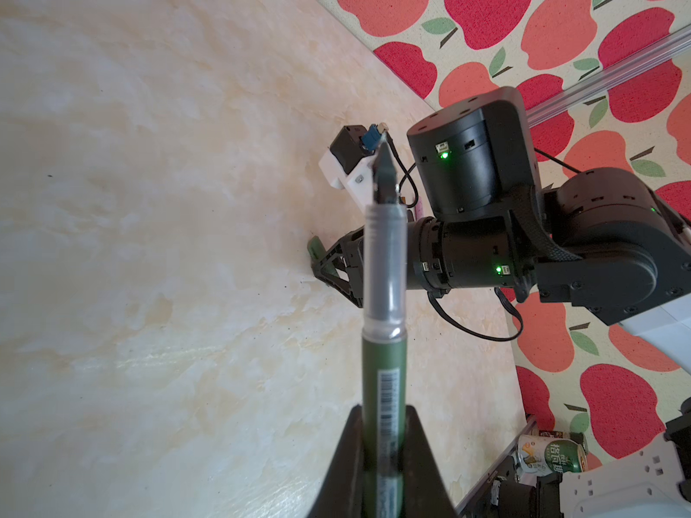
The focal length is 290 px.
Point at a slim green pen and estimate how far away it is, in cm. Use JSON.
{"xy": [388, 481], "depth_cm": 7.4}
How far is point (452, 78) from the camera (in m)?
0.67
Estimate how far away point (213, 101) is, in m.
0.28
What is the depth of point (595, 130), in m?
0.72
